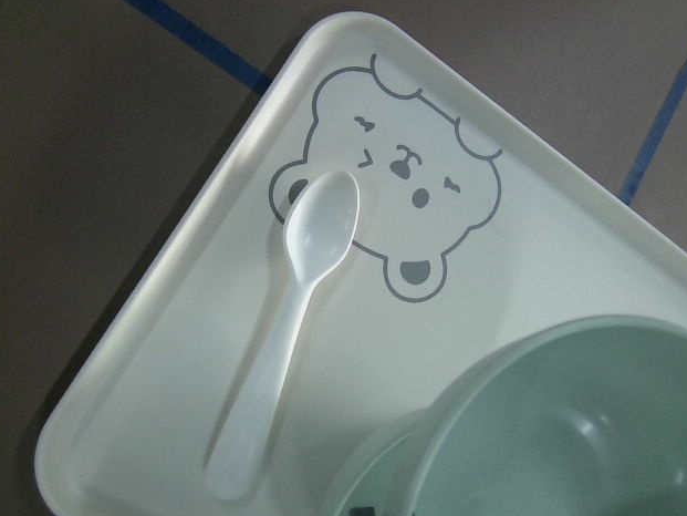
### How much distance separates the camera from the spot at (x=410, y=51) (cm)? No need to be exact. Answer in a sentence.
I'd estimate 26 cm.

### How much distance separates the camera from the spot at (x=121, y=466) (cm)? No need to be exact. Answer in a sentence.
I'd estimate 22 cm.

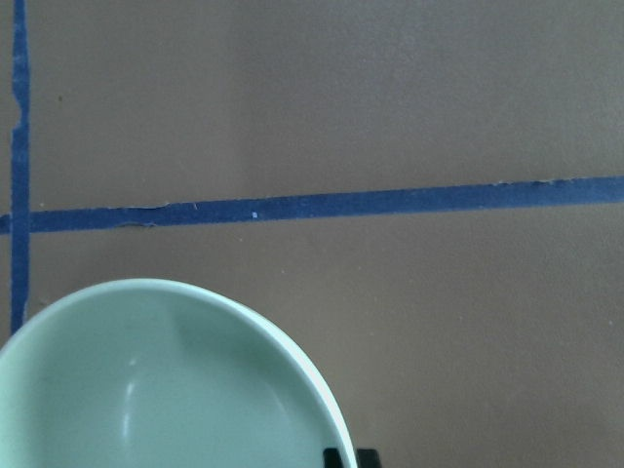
### How much distance separates the camera from the spot at (x=580, y=129) (cm)? No need to be exact. Answer in a sentence.
I'd estimate 18 cm.

### How much distance separates the camera from the spot at (x=78, y=224) (cm)? No need to be exact. Answer in a sentence.
I'd estimate 21 cm.

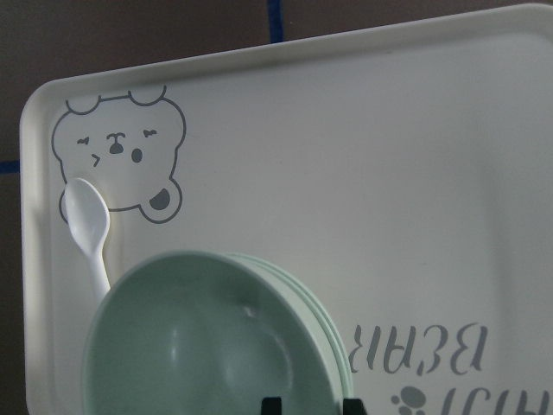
### How much distance separates the camera from the spot at (x=376, y=155) (cm)? No need to be exact. Answer in a sentence.
I'd estimate 25 cm.

### How much distance separates the camera from the spot at (x=275, y=188) (cm)? No need to be exact. Answer in a sentence.
I'd estimate 27 cm.

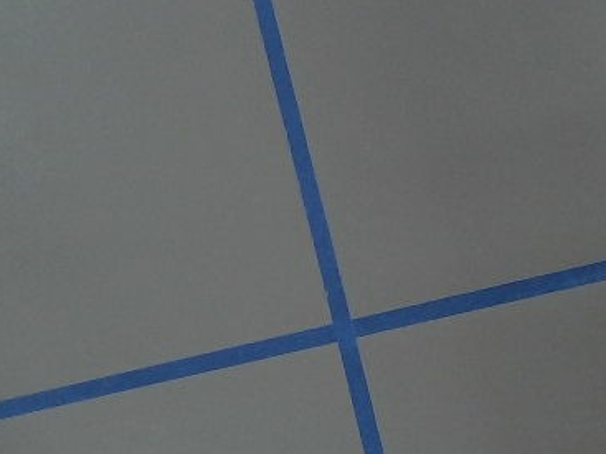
### How much distance separates the camera from the spot at (x=43, y=111) (cm)? No need to be exact. Answer in a sentence.
I'd estimate 44 cm.

### How much distance separates the camera from the spot at (x=362, y=116) (cm)? No need to be exact. Answer in a sentence.
I'd estimate 41 cm.

